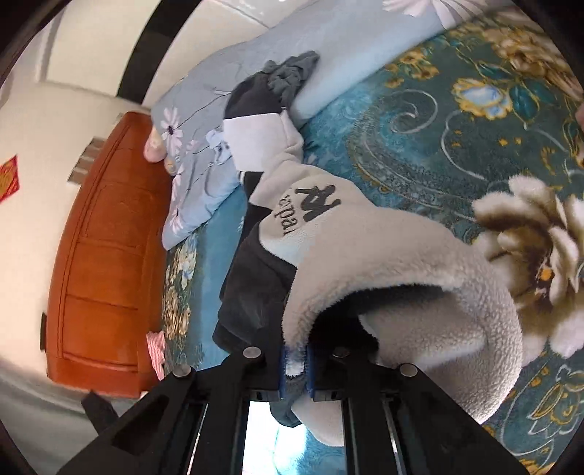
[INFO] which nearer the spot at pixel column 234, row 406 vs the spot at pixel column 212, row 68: The spot at pixel column 234, row 406.
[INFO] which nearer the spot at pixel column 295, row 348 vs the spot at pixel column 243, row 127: The spot at pixel column 295, row 348.
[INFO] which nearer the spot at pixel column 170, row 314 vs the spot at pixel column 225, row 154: The spot at pixel column 225, row 154.
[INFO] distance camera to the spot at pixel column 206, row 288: 55.2 centimetres.
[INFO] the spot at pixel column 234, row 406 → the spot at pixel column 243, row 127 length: 46.0 centimetres.
